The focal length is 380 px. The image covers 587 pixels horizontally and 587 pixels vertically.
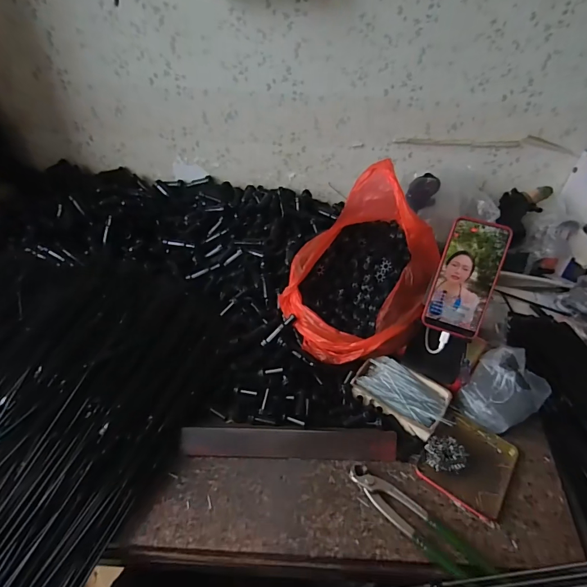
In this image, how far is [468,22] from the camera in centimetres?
64.1

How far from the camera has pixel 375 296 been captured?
588mm

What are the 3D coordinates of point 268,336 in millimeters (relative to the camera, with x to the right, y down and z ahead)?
(-38, 66, 580)

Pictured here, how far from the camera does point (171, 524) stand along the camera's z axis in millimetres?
430

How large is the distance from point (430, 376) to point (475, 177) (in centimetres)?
47.8

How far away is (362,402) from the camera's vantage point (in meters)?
0.54

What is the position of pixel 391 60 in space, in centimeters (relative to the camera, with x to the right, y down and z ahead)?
(17.7, -42.4, 68.6)

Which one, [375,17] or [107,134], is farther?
[107,134]

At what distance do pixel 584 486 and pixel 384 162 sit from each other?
0.51m

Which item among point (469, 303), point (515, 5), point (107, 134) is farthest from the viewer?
point (107, 134)

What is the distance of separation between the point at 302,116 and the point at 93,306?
0.52m

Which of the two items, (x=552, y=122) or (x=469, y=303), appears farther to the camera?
(x=552, y=122)

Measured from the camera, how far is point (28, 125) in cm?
77.0

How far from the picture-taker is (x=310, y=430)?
51.0 cm

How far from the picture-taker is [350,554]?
416 mm

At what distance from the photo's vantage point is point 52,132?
78.6 centimetres

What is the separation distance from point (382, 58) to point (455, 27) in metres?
0.13

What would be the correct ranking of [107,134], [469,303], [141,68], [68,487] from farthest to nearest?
1. [107,134]
2. [141,68]
3. [469,303]
4. [68,487]

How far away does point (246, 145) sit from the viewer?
798mm

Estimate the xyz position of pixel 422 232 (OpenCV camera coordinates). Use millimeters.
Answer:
(191, -91, 560)

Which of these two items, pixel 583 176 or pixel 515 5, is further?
pixel 583 176

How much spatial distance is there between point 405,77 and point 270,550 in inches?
30.60

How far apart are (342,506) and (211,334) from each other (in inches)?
11.75
